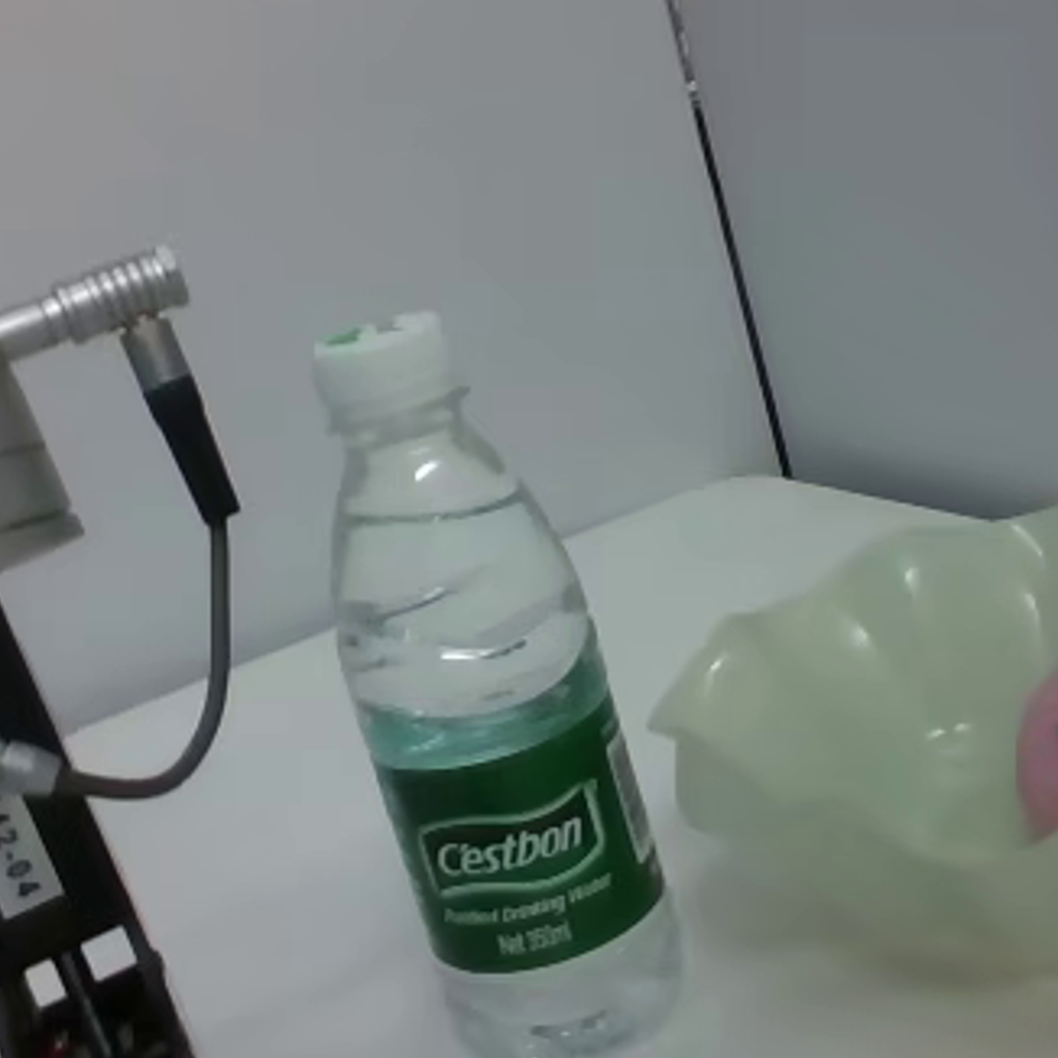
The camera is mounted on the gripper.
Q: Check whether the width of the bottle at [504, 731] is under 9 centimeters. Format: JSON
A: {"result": true}
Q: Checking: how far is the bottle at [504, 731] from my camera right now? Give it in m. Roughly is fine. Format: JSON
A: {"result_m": 0.44}
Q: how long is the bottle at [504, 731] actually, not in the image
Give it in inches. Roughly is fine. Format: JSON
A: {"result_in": 7}
